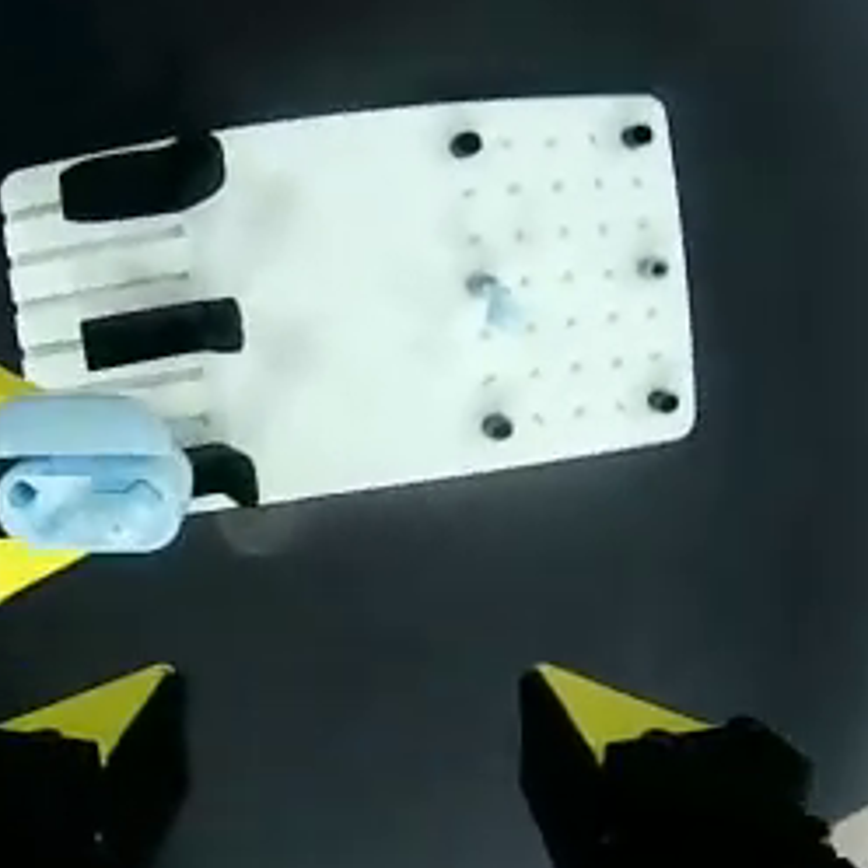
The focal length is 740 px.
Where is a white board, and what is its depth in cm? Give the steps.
Location: (439, 299)
Edge pixels: (328, 116), (376, 487)
Span in pixels = √((376 − 328)² + (487 − 116)²) = 374 px
Actual span ≈ 15.8 cm
Distance from the camera = focal length × actual span / span in pixels = 740 × 15.8 / 374 = 31.3 cm
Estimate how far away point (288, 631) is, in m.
0.332
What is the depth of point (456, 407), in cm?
31.5
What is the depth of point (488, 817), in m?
0.365
